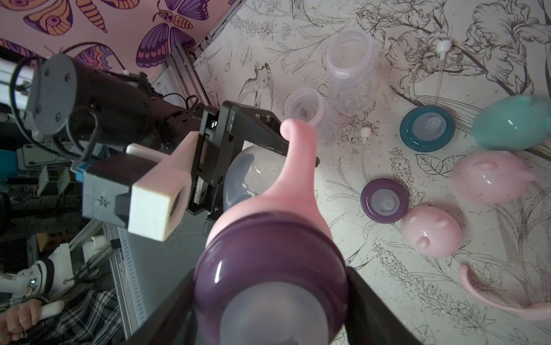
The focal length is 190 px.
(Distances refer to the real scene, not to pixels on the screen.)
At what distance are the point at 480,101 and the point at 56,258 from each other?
1.262 m

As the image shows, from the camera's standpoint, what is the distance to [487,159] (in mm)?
245

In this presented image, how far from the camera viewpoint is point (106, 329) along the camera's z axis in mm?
747

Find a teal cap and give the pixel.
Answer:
(512, 122)

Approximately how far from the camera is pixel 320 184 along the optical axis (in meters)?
0.378

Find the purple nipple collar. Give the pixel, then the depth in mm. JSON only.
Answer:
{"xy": [269, 253], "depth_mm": 68}

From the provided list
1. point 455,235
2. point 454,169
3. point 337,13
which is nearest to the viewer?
point 455,235

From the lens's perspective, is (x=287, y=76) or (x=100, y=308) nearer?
(x=287, y=76)

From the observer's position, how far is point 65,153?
0.148m

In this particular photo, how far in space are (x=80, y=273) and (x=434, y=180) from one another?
3.608ft

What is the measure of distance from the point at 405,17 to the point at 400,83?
0.356 ft

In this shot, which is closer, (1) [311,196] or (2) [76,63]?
(1) [311,196]

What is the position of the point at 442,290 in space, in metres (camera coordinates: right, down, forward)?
(0.256, 0.168, 0.288)

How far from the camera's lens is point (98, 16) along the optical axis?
45.8 centimetres

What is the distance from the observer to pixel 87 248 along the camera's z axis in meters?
0.748

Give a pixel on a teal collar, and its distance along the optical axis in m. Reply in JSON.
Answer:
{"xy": [426, 128], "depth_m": 0.280}

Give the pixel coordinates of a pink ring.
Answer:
(533, 313)

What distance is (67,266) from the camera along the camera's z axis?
722 mm

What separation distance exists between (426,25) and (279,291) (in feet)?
1.466

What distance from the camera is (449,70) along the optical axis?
304mm

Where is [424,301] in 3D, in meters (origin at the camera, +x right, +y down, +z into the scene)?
(0.235, 0.189, 0.297)
